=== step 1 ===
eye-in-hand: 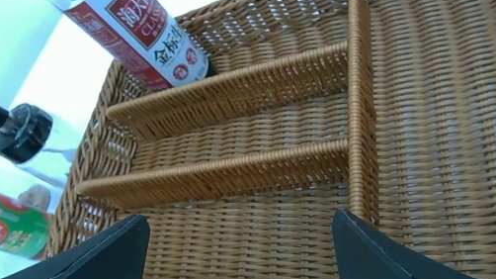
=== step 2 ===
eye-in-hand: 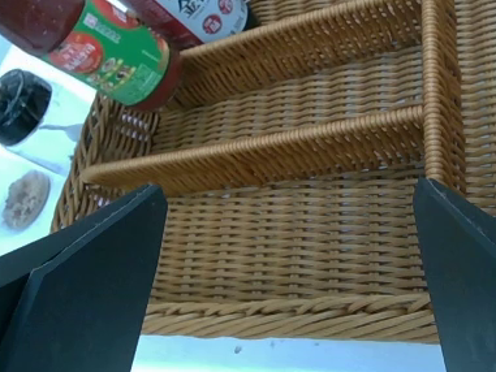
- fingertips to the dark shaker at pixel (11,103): 31.9 cm
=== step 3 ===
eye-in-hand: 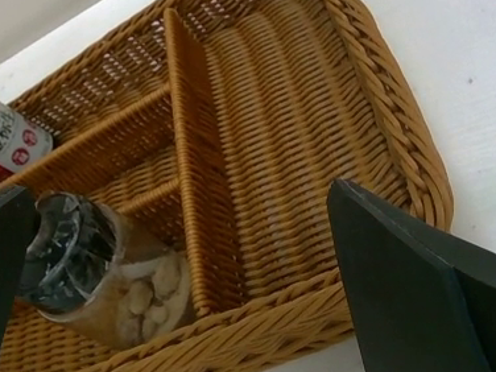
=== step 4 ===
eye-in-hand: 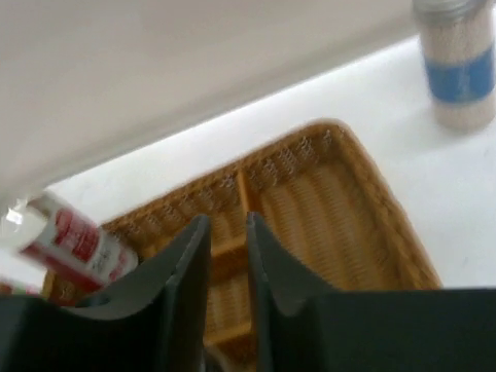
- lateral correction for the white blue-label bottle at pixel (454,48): right
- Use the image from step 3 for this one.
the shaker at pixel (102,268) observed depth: 25.1 cm
